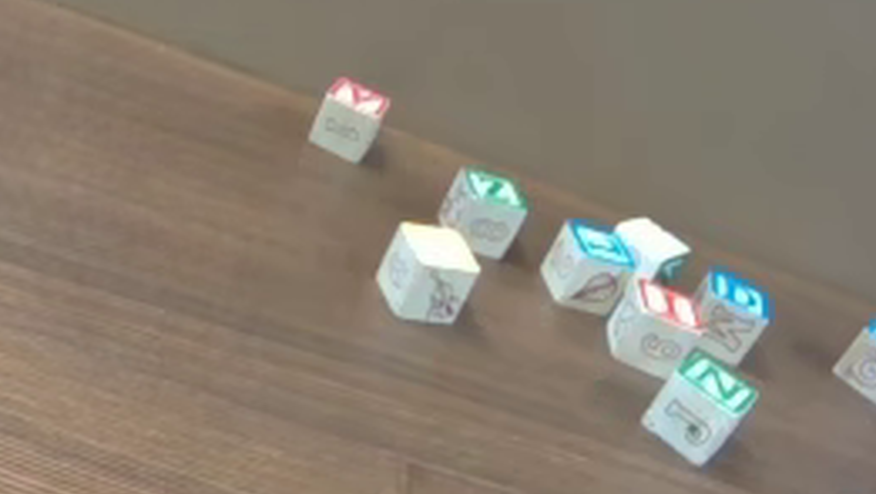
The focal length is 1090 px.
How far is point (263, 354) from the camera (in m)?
0.410
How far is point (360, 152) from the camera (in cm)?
57.9
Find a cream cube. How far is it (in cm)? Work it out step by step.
Pixel: (709, 398)
Edges: (673, 444), (726, 370)
Size in pixels = sqrt((726 - 673)^2 + (444 - 370)^2) = 91 px
Actual size: about 3.8 cm
Depth = focal length * actual size / size in pixels = 1090 * 3.8 / 91 = 45.5 cm
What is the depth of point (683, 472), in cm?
44.0
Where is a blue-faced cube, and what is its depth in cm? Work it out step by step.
Pixel: (589, 263)
Edges: (568, 308), (607, 230)
Size in pixels = sqrt((607 - 568)^2 + (308 - 230)^2) = 87 px
Actual size: about 4.3 cm
Depth = focal length * actual size / size in pixels = 1090 * 4.3 / 87 = 53.9 cm
